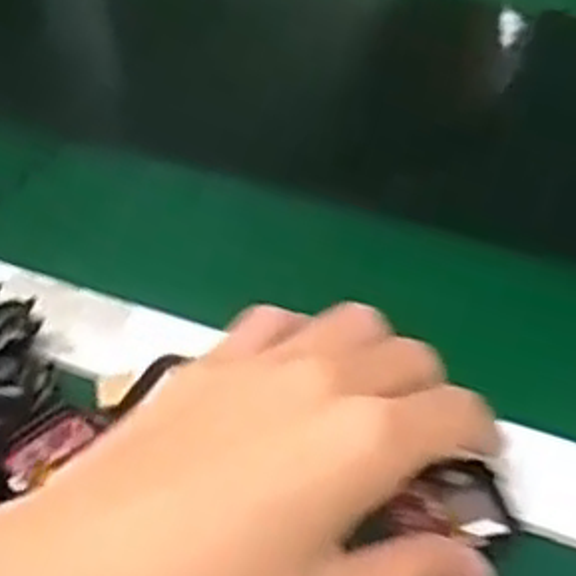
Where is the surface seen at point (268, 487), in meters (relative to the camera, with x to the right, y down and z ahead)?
(-0.005, 0.053, 0.310)

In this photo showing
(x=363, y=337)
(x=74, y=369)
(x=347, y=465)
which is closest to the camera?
(x=347, y=465)

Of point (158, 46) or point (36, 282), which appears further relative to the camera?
point (158, 46)

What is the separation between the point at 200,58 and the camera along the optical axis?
3.213ft

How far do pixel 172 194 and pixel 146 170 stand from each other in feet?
0.064

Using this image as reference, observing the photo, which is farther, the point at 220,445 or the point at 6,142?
the point at 6,142

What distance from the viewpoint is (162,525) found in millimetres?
306

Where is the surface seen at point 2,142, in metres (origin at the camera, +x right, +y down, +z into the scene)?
(-0.158, -0.081, 0.634)

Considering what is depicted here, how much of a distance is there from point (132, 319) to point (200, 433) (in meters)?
0.179

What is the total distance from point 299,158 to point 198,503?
0.690 metres

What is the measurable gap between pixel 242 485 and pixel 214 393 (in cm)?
3.0

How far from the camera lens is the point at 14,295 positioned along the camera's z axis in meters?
0.489

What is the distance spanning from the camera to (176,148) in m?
1.017

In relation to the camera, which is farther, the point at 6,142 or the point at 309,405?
the point at 6,142

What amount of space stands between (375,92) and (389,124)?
0.095 feet

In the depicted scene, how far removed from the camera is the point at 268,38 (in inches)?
37.67

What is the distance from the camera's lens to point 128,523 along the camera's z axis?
30.6 cm

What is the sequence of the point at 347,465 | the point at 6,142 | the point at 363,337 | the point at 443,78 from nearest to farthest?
1. the point at 347,465
2. the point at 363,337
3. the point at 6,142
4. the point at 443,78

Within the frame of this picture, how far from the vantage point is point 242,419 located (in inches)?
12.52

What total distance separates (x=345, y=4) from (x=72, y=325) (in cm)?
52.4

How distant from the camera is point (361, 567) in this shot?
331 millimetres

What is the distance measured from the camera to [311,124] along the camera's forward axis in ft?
3.173

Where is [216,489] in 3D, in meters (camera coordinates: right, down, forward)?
(-0.019, 0.054, 0.309)
